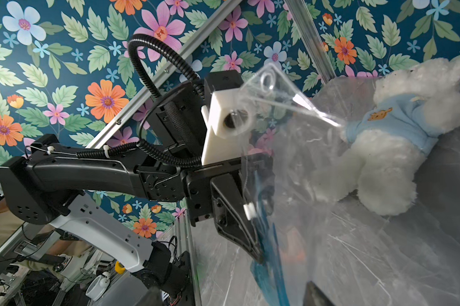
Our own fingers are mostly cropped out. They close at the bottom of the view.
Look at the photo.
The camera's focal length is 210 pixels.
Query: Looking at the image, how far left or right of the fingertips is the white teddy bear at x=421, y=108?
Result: Right 28.7 centimetres.
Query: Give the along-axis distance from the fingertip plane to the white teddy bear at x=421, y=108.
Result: 26.1 centimetres.
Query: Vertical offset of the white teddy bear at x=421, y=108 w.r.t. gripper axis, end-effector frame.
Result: Up 3.5 centimetres.
